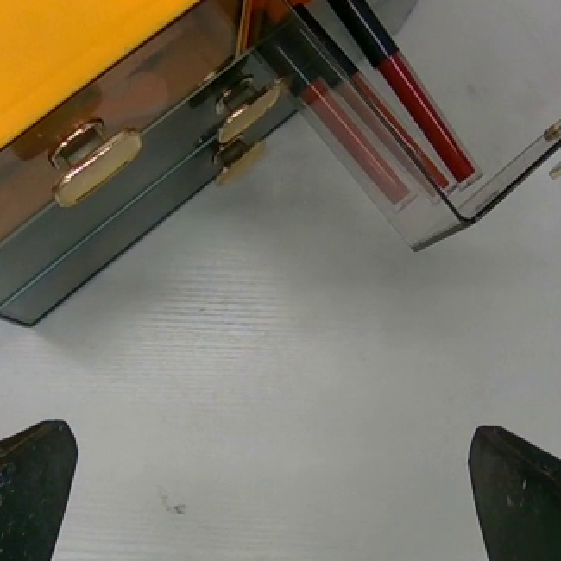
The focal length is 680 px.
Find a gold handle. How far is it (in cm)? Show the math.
Pixel: (87, 157)
Opposite edges: (53, 187), (121, 131)
Apparent size = √((121 - 53)² + (187 - 131)²) = 88 px
Actual size ≈ 3.1 cm
Depth = focal length · actual size / apparent size = 680 · 3.1 / 88 = 24.0 cm
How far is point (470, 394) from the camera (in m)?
0.468
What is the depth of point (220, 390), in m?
0.445
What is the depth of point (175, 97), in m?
0.277
